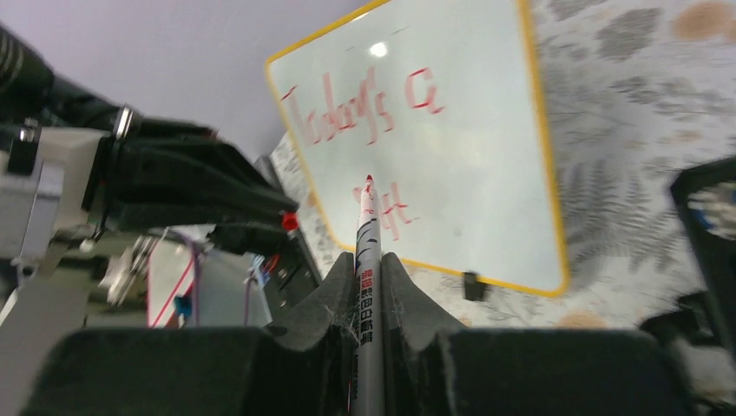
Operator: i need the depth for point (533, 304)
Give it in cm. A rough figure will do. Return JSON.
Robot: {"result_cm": 37}
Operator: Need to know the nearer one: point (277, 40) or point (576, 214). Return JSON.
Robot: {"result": "point (576, 214)"}
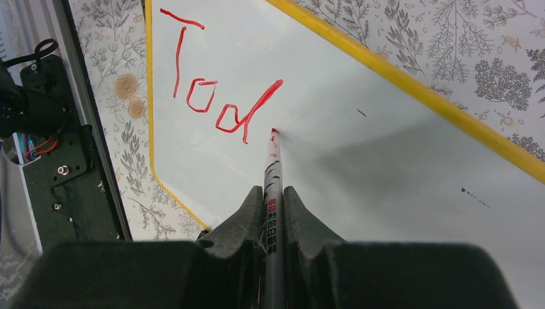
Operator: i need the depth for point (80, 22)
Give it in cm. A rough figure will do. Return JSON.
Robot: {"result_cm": 44}
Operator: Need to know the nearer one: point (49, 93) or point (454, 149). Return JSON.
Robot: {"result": "point (454, 149)"}
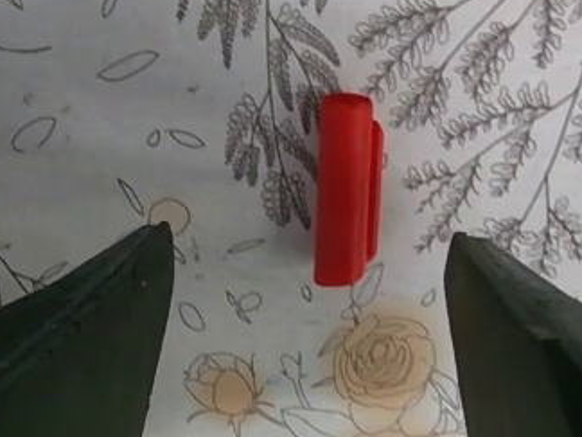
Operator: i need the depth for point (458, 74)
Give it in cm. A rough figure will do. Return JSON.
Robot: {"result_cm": 17}
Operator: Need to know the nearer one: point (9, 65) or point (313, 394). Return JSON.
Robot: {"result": "point (9, 65)"}
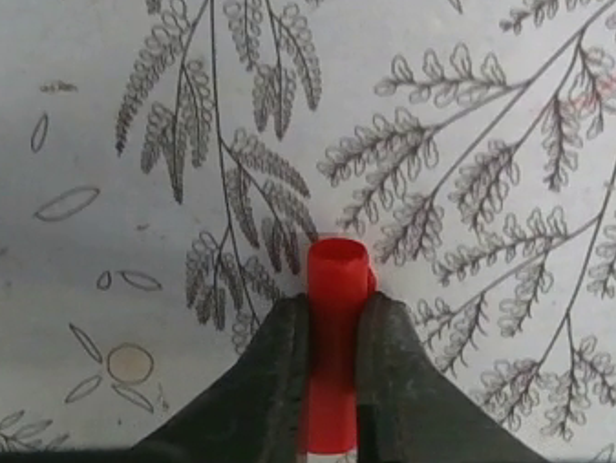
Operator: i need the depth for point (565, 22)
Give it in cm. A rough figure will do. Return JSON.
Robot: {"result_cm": 13}
